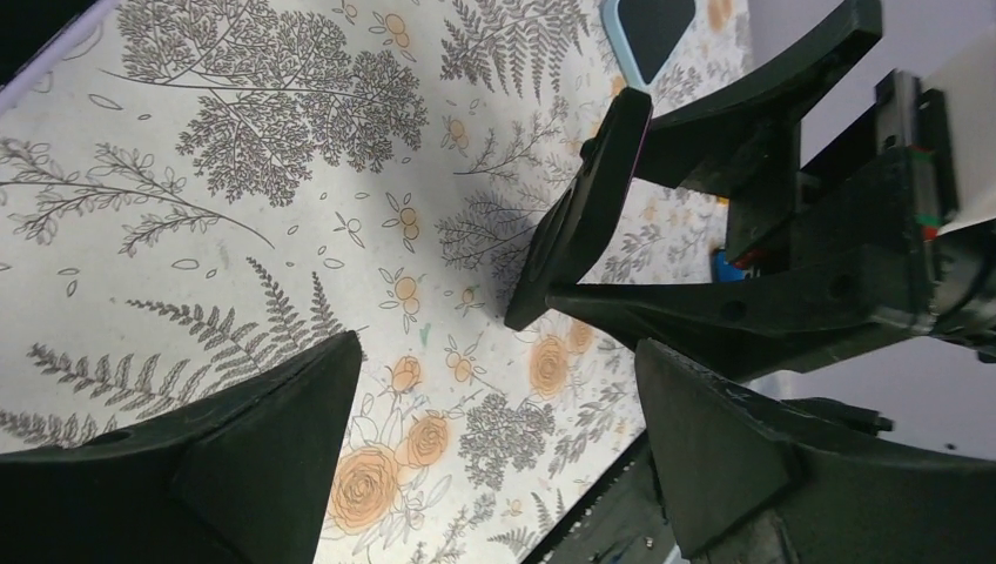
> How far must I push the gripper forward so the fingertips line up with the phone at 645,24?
34 centimetres
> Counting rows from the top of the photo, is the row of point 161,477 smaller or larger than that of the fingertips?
larger
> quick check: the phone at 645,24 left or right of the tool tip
right
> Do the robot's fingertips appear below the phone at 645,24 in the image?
yes
